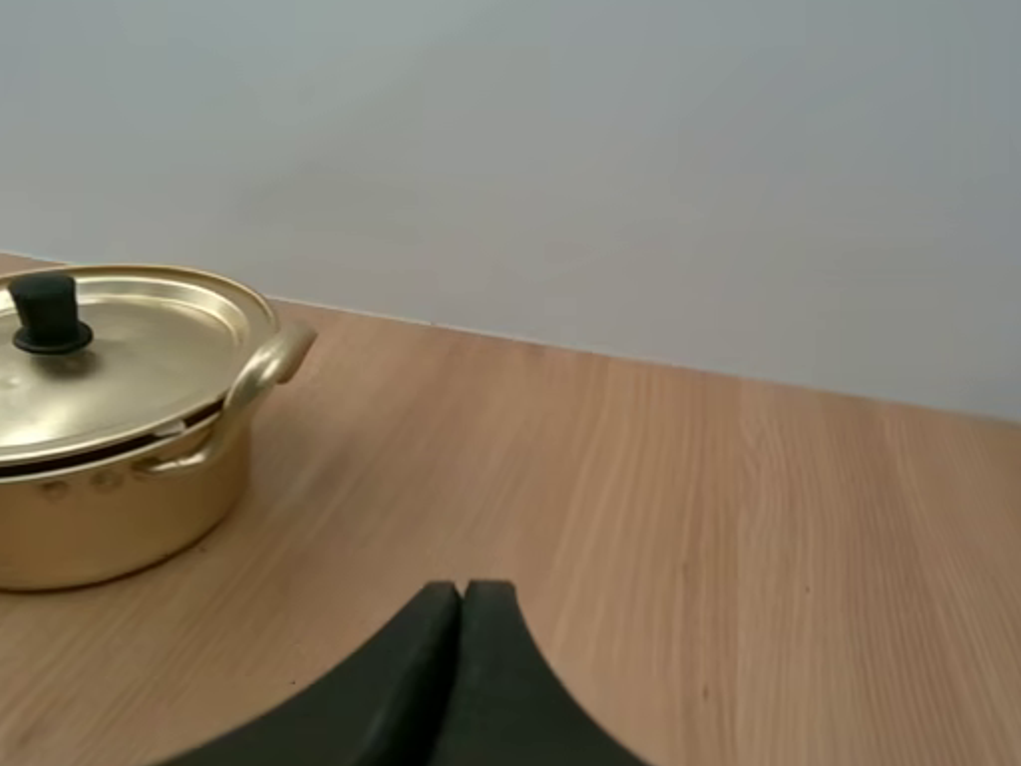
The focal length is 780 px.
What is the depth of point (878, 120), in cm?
40.0
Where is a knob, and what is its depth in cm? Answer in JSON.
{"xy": [42, 296], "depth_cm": 28.6}
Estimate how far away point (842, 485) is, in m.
0.393
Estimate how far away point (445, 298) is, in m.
0.501
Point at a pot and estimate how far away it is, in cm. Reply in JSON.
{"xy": [86, 397], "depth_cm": 27.9}
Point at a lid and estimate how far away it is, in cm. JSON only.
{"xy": [64, 362], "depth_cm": 29.2}
